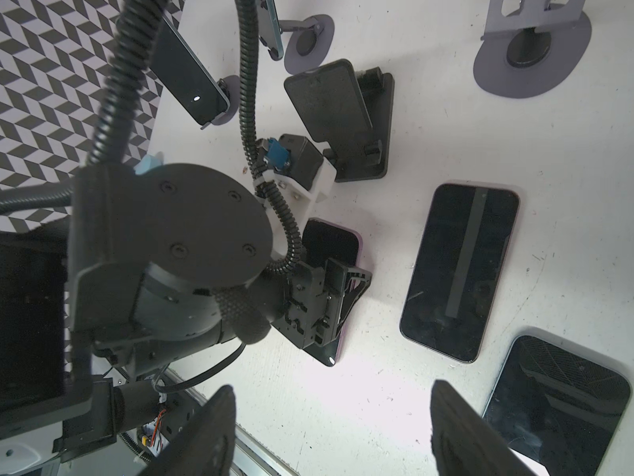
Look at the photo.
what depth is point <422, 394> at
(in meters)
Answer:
0.238m.
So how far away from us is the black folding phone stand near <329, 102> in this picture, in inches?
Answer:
9.7in.
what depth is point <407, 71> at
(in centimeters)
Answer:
30.6cm.
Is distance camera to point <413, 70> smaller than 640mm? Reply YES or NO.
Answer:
YES.
